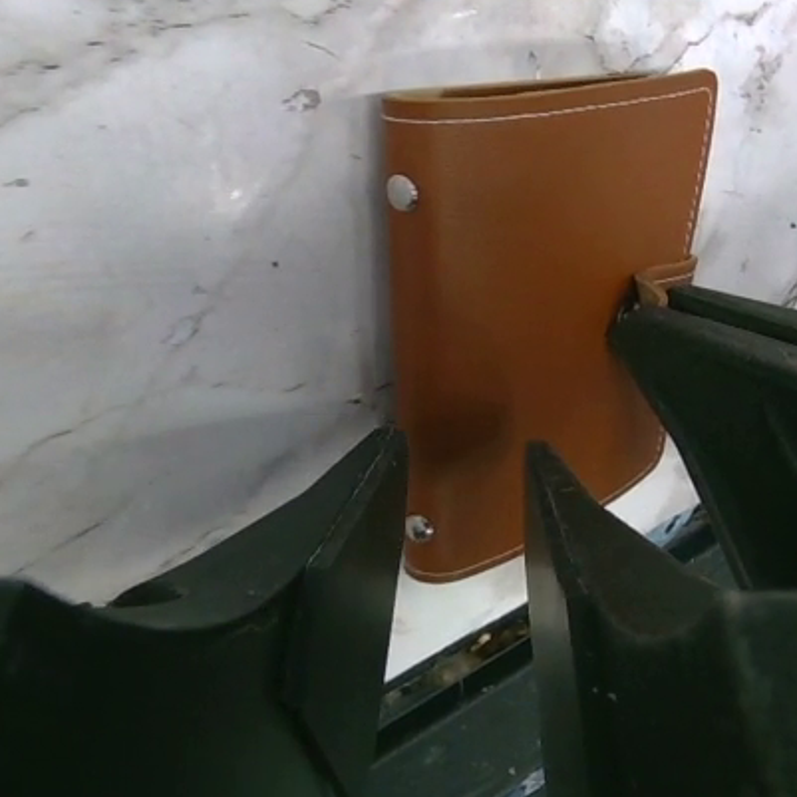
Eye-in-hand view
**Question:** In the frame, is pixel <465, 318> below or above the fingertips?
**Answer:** Pixel <465, 318> appears above the fingertips in the frame.

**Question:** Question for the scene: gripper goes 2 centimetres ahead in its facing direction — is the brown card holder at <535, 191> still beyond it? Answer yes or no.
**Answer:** yes

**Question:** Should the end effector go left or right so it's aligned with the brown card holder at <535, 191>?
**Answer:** It's right for the brown card holder at <535, 191>.

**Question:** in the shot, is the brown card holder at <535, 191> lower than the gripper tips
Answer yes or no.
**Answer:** No.

